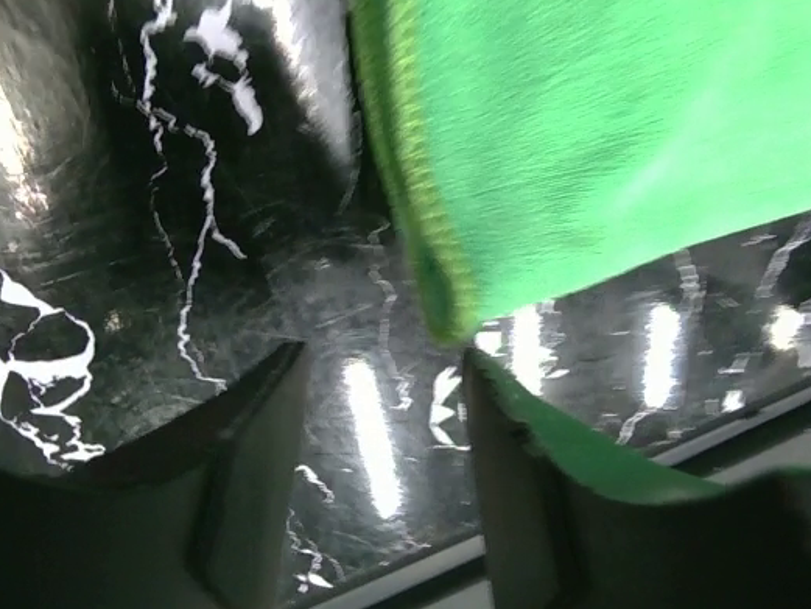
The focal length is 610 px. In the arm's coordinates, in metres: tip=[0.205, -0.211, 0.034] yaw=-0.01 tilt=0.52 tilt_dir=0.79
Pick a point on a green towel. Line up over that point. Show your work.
Green towel: at (604, 88)
Going straight down, the gripper lands at: (349, 311)
Offset right in the picture ≈ 0.054 m
Offset up in the picture ≈ 0.063 m
Picture right, in the arm's axes = (cos(yaw), sin(yaw)) = (cos(-0.01), sin(-0.01)) = (1.000, -0.010)
Picture up, in the arm's axes = (-sin(yaw), cos(yaw)) = (0.010, 1.000)
Move = offset right × picture right + offset up × picture up = 0.054 × (1.000, -0.010) + 0.063 × (0.010, 1.000) = (0.055, 0.062) m
New position = tip + move = (0.205, -0.211) + (0.055, 0.062) = (0.260, -0.149) m
Distance to move = √(0.055² + 0.062²) = 0.083 m
Lined up before moving (within 0.02 m)? 0.083 ≥ 0.02, so no
